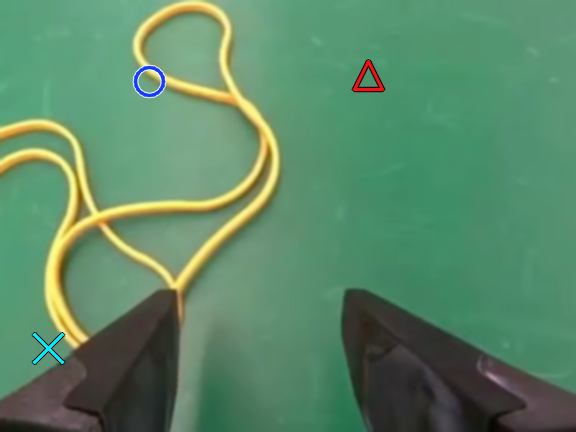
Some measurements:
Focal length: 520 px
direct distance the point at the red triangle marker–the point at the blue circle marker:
7.0 cm
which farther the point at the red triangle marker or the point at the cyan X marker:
the point at the red triangle marker
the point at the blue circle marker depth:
16.5 cm
